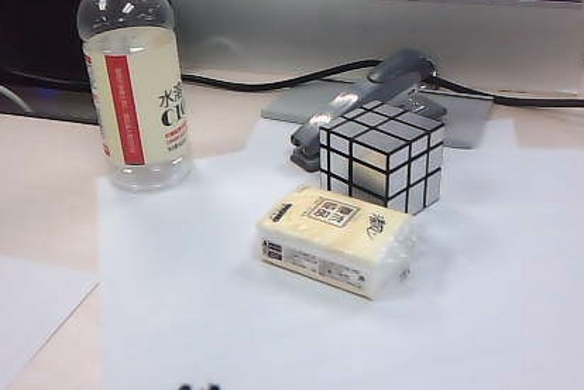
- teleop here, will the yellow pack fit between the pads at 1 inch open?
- no
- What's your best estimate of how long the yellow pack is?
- I'd put the yellow pack at 3.4 inches.
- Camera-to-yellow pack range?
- About 14.1 inches from the camera.
